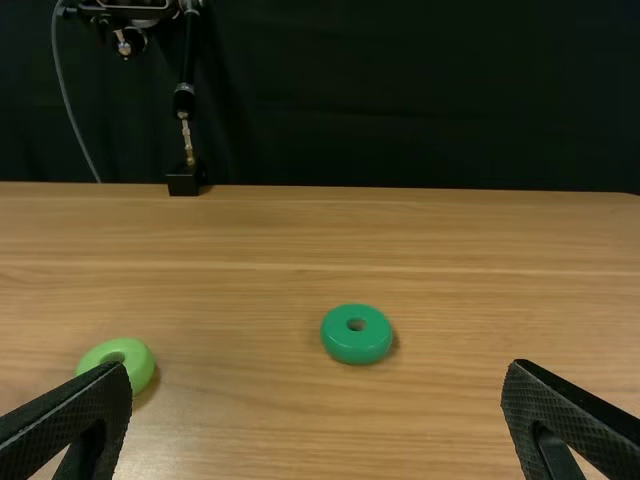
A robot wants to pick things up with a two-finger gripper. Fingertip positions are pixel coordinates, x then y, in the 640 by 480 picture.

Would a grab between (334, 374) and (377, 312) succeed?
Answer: Yes

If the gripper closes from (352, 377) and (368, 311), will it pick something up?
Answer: Yes

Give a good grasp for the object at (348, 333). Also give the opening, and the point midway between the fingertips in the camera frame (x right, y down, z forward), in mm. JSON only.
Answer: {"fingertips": [[309, 335], [404, 344]], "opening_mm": 78, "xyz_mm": [35, 82, 322]}

